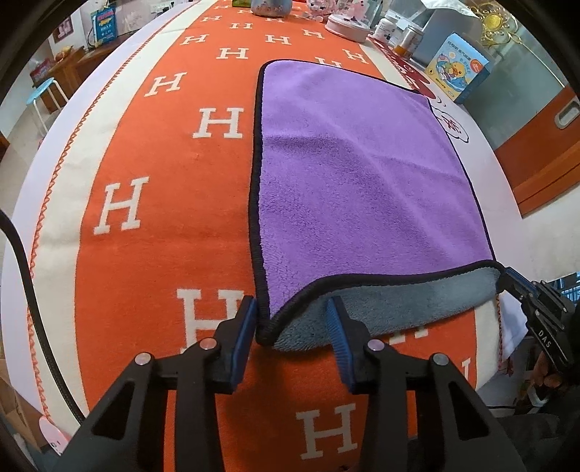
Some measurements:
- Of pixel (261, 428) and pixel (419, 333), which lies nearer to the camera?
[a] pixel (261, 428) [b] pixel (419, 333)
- a
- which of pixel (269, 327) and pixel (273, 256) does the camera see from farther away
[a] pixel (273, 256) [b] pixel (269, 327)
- a
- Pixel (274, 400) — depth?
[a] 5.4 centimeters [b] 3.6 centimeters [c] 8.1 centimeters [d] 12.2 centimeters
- d
